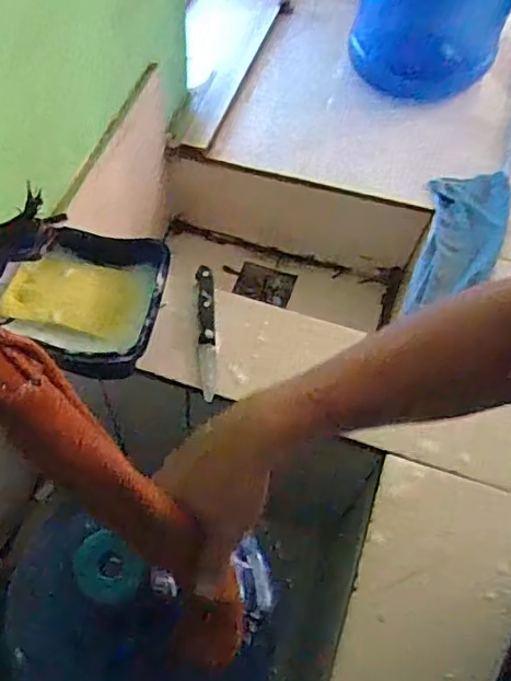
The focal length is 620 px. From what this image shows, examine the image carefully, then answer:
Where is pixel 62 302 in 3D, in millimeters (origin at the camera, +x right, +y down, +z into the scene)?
(-213, -39, 651)

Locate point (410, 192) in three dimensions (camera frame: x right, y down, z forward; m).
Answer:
(0.473, -0.462, 2.117)

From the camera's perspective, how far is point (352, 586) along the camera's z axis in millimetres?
572

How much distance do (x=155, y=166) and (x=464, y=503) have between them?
0.817m

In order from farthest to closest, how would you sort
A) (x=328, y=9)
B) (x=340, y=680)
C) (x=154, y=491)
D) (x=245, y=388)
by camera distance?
(x=328, y=9)
(x=245, y=388)
(x=340, y=680)
(x=154, y=491)

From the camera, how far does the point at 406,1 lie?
1165 mm

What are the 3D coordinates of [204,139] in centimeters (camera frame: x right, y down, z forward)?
(-11.1, -38.6, 123.3)

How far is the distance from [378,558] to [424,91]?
3.355 feet

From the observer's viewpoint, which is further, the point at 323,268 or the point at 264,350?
the point at 323,268

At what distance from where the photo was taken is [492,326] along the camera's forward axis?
0.437m

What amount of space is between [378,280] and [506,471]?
0.641m

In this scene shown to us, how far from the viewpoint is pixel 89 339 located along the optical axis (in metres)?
0.645

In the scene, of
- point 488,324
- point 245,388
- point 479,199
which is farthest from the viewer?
point 479,199

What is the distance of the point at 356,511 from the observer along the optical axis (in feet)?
2.020

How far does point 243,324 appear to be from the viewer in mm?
727

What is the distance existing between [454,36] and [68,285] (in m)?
0.914

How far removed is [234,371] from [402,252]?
609 mm

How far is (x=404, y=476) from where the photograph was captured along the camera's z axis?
2.099 feet

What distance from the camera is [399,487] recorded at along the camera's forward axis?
2.083ft

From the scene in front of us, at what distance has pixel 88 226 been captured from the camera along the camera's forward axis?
3.975ft

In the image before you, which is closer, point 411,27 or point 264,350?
point 264,350

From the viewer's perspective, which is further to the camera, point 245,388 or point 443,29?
point 443,29

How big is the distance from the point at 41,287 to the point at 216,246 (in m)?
0.623
